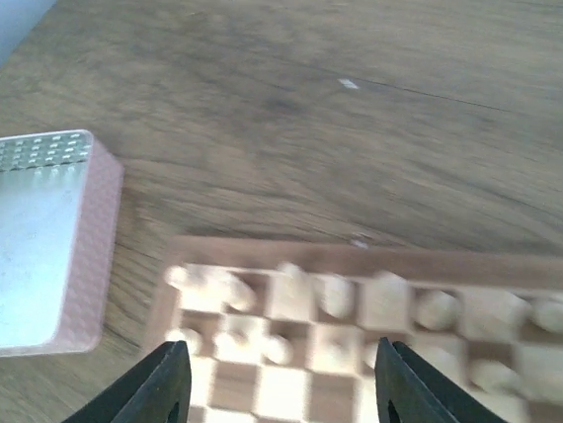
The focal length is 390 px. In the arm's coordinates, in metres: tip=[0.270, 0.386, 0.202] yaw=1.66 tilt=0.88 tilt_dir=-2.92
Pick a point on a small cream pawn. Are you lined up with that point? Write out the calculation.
Small cream pawn: at (439, 307)
Going straight down, the gripper lands at: (322, 388)
Error right in the picture ≈ 0.075 m
Error up in the picture ≈ 0.046 m
Picture right, in the arm's axes = (cos(yaw), sin(yaw)) = (cos(1.66), sin(1.66)) = (-0.089, 0.996)
Picture up, in the arm's axes = (-sin(yaw), cos(yaw)) = (-0.996, -0.089)
Move = error right × picture right + error up × picture up = 0.075 × (-0.089, 0.996) + 0.046 × (-0.996, -0.089) = (-0.052, 0.071) m
Goal = tip + move = (0.270, 0.386) + (-0.052, 0.071) = (0.218, 0.457) m
Distance to move = √((-0.052)² + 0.071²) = 0.088 m
Lined up (within 0.02 m)? 0.088 ≥ 0.02, so no
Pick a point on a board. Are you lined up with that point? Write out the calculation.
Board: at (259, 409)
Going straight down, the gripper lands at: (322, 388)
Error right in the picture ≈ -0.039 m
Error up in the picture ≈ -0.013 m
Picture right, in the arm's axes = (cos(yaw), sin(yaw)) = (cos(1.66), sin(1.66)) = (-0.089, 0.996)
Picture up, in the arm's axes = (-sin(yaw), cos(yaw)) = (-0.996, -0.089)
Move = error right × picture right + error up × picture up = -0.039 × (-0.089, 0.996) + (-0.013) × (-0.996, -0.089) = (0.016, -0.038) m
Goal = tip + move = (0.270, 0.386) + (0.016, -0.038) = (0.286, 0.348) m
Distance to move = √(0.016² + (-0.038)²) = 0.041 m
Lined up (within 0.02 m)? 0.041 ≥ 0.02, so no
